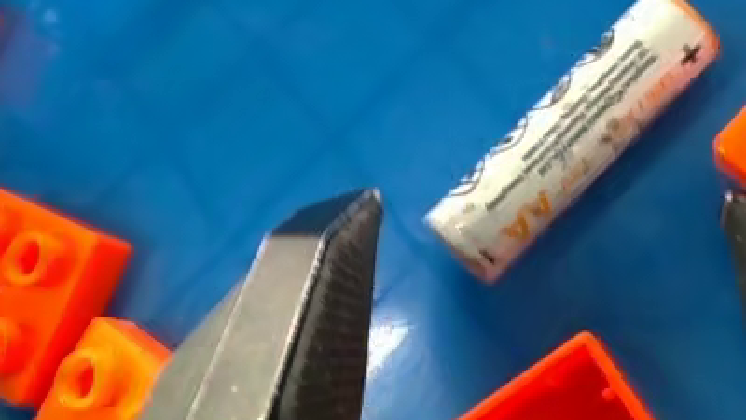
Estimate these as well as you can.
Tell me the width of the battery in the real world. 0.6 inches.
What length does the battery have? 2.1 inches.
